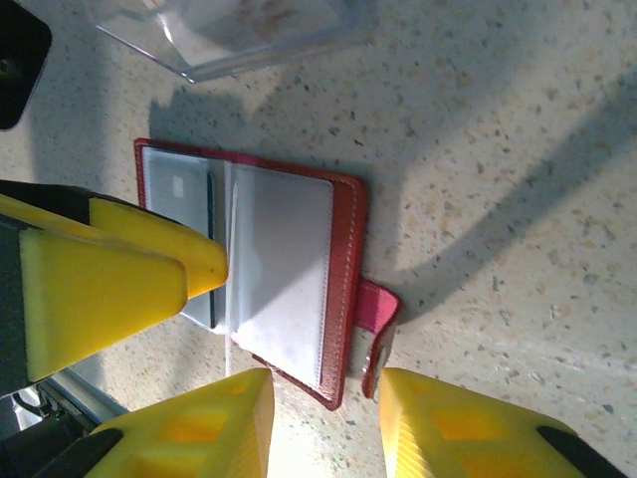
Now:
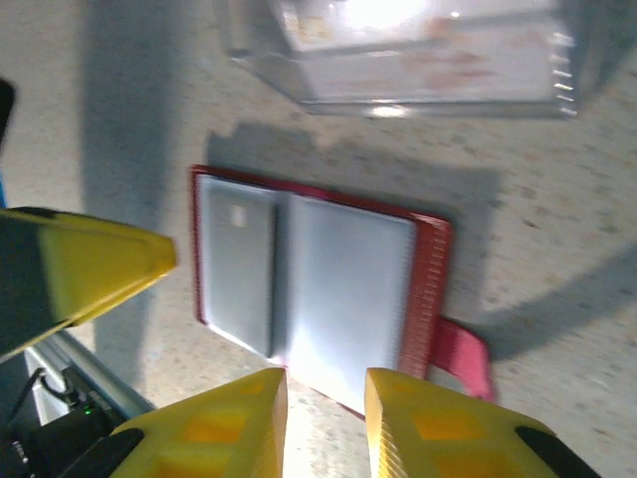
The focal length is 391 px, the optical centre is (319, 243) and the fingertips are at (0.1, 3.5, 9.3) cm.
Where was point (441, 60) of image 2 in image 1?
[256, 7]
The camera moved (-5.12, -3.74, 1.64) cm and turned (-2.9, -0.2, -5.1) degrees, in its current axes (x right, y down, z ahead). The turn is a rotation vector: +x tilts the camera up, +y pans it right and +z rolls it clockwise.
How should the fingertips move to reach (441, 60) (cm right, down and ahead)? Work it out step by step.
Match in image 1: (256, 7)
Lens distortion: small
Corrected for the turn = (256, 7) rotated by (2.9, 0.2, 5.1) degrees = (278, -26)
Disparity in x = 278 - 441 = -163 px
Pixels from centre = 278 - 319 = -41 px
Depth = (focal length · move right - pixels from centre · move ahead) / disparity = (391 · (-5.12) - (-41) · 1.64) / (-163) = (-2001.92 - (-67.24)) / (-163) = -1934.68 / (-163) = 11.9 cm
Right of the camera = (x - centre x) · depth / focal length = (441 - 319) · 11.9 / 391 = 3.7 cm
Down from the camera = (y - centre y) · depth / focal length = (60 - 243) · 11.9 / 391 = -5.6 cm
From the fingertips = (right, down, depth) - fingertips = (3.7, -5.6, 11.9) - (0.1, 3.5, 9.3) = (3.6, -9.1, 2.6) cm
Is that point where the fingertips would close? no
